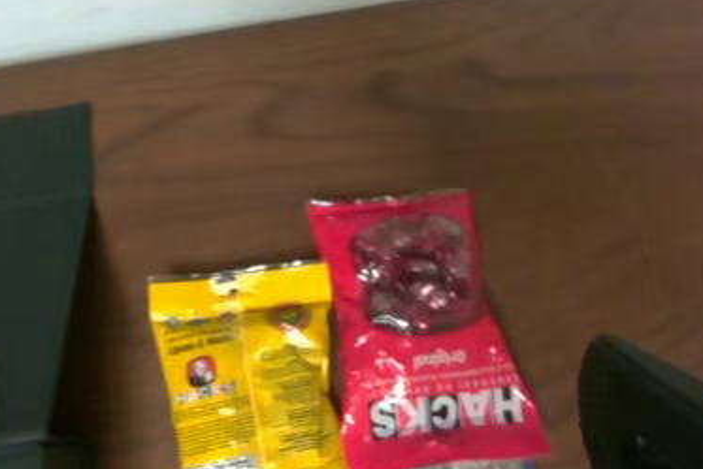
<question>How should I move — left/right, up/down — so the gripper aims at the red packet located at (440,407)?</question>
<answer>9 centimeters right; 20 centimeters down</answer>
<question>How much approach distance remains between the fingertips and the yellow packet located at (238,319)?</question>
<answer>23 centimeters</answer>
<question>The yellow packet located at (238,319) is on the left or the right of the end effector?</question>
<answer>left</answer>
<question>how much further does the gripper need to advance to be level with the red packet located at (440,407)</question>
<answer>19 centimeters</answer>
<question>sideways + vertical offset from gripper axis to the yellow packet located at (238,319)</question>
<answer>2 centimeters left; 17 centimeters down</answer>
